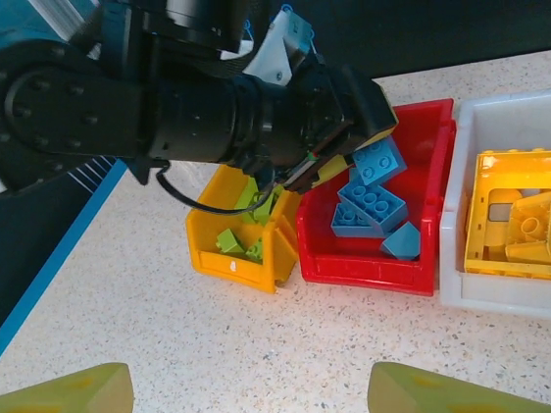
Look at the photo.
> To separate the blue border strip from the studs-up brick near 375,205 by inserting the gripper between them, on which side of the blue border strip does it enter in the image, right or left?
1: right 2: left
1: right
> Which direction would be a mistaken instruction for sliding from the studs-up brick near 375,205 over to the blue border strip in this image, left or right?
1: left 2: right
2: right
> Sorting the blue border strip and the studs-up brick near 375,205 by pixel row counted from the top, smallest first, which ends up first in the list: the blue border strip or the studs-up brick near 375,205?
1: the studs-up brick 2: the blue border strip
1: the studs-up brick
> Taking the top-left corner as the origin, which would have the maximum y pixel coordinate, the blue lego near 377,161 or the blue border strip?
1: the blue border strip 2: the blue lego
1: the blue border strip
